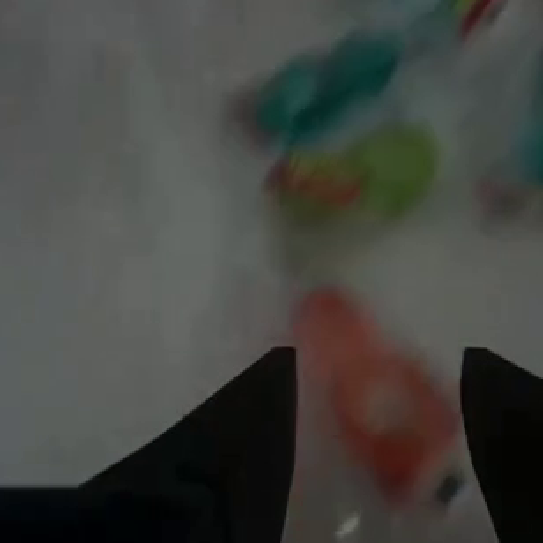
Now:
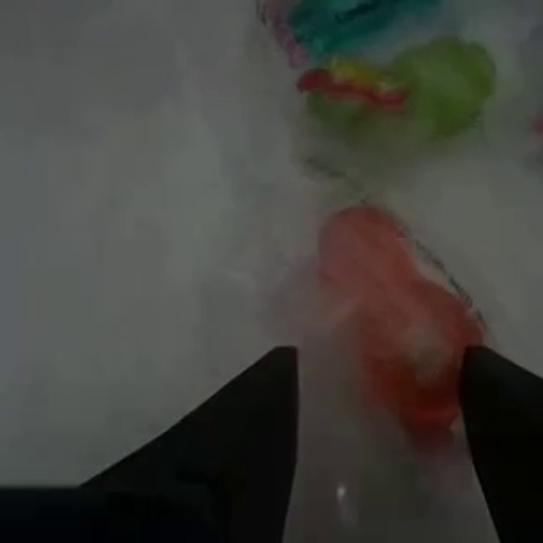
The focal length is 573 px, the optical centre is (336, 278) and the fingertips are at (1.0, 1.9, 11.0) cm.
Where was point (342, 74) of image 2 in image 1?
[302, 171]
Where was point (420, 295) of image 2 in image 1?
[384, 369]
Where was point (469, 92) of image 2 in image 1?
[415, 173]
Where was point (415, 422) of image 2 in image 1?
[386, 481]
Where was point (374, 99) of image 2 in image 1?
[330, 195]
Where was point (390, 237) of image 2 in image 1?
[354, 319]
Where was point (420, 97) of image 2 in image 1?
[372, 186]
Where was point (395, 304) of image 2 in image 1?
[364, 377]
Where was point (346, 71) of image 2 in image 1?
[305, 167]
